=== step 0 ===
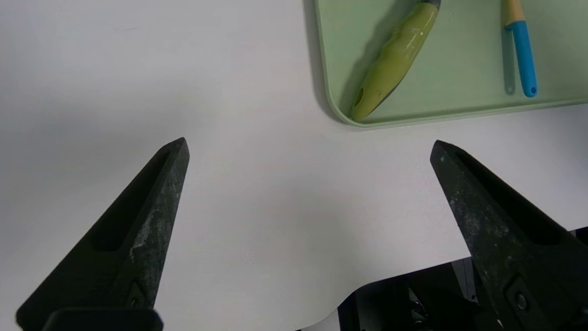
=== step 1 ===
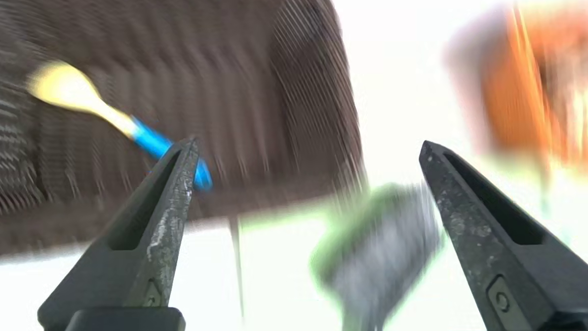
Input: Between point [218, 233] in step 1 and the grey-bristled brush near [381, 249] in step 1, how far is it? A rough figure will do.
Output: 17 cm.
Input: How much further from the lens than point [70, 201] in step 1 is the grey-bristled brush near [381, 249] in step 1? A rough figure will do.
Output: 7 cm.
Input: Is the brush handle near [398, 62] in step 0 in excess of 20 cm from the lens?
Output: Yes.
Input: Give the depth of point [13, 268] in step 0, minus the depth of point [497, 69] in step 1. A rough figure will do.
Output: -16 cm.
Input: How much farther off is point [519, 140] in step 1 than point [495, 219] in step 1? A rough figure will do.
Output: 28 cm.
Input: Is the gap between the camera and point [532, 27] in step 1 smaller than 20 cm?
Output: No.
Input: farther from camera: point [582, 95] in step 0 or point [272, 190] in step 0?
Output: Point [582, 95] in step 0.
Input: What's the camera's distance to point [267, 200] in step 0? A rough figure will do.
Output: 27 cm.
